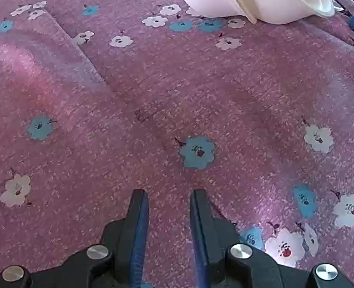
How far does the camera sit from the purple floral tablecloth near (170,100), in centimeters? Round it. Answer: 20 cm or so.
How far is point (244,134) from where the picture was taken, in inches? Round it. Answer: Roughly 7 in.
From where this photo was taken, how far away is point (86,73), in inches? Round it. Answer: I'd estimate 8 in.
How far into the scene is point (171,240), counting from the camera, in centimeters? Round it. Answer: Maybe 15 cm.
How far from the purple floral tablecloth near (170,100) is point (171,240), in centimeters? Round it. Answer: Approximately 10 cm.
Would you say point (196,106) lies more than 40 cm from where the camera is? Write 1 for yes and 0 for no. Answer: 0
